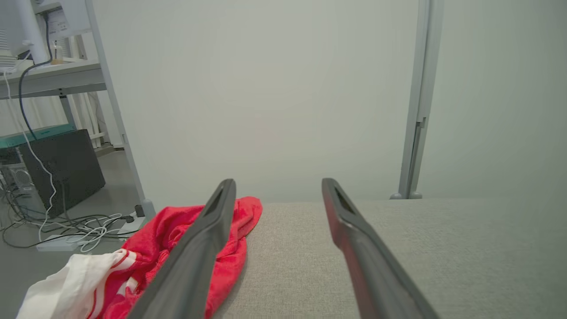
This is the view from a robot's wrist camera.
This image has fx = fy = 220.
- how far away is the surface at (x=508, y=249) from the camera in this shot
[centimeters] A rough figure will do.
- 29 centimeters
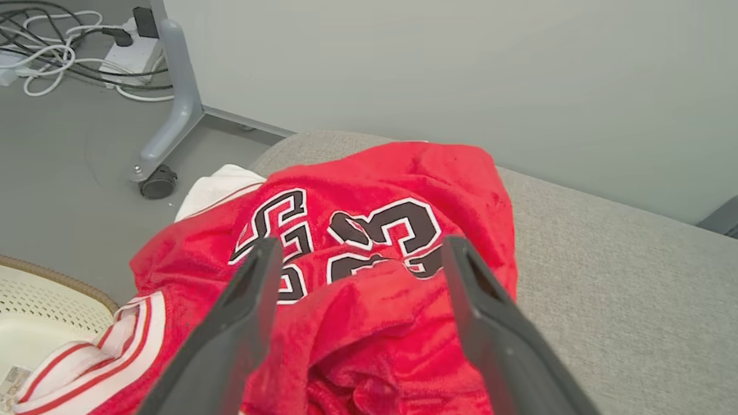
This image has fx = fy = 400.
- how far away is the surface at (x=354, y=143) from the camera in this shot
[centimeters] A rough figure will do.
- 38 centimeters
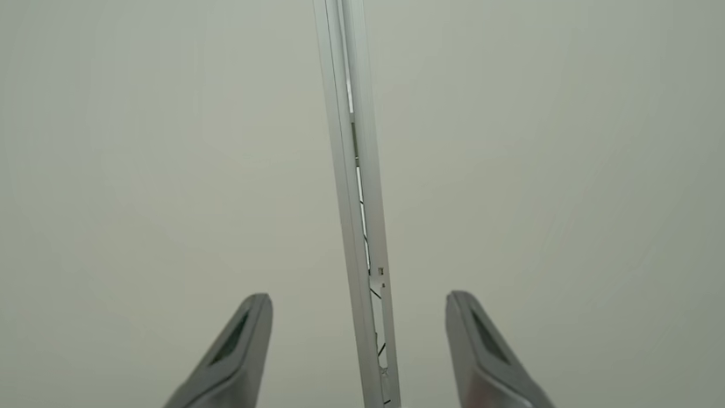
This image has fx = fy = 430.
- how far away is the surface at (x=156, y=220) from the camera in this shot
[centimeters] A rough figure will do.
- 71 centimeters
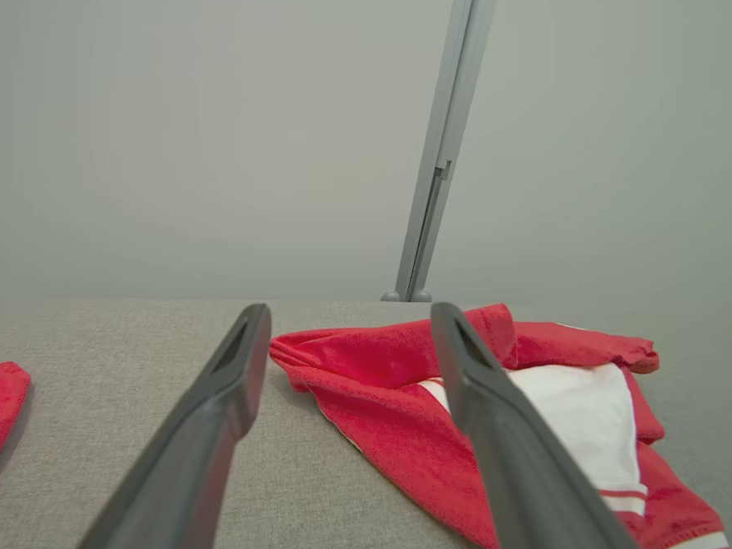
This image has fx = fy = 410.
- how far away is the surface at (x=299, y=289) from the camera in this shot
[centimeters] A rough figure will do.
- 72 centimeters
